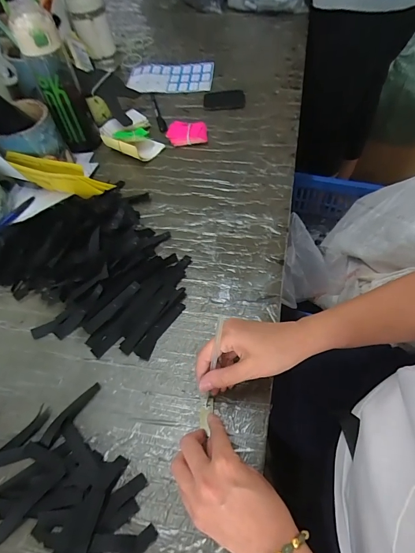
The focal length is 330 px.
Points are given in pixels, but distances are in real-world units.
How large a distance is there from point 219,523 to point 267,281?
0.297 metres

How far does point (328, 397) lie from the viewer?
1.584ft

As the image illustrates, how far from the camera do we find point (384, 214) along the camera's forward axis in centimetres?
70.8

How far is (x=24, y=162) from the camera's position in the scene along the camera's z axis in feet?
1.927

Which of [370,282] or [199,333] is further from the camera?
[370,282]

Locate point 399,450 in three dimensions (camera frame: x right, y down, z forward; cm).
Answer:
(15.5, 14.1, 25.2)

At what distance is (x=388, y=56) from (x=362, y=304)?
109.5 cm

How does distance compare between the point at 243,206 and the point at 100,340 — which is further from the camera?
the point at 243,206

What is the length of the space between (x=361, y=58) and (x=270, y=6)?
325 millimetres

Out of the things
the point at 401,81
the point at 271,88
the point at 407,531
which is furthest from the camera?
the point at 401,81

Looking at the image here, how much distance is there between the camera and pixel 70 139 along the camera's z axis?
2.167ft

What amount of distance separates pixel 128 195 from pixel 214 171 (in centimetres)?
16.0

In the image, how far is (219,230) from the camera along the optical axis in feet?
1.766

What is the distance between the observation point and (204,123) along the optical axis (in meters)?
0.690

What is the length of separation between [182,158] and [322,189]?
392 mm

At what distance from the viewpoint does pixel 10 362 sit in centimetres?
43.7

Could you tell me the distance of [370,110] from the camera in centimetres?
131.4

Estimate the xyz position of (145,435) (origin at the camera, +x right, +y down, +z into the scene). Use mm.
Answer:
(-70, 183, 367)

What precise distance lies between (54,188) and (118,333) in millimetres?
325

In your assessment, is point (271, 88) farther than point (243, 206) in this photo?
Yes

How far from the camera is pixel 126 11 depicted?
1.039m

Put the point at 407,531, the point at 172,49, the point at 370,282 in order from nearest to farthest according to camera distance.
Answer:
the point at 407,531, the point at 370,282, the point at 172,49

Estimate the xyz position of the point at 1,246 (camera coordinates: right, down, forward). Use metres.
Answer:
(-0.322, -0.043, 0.539)
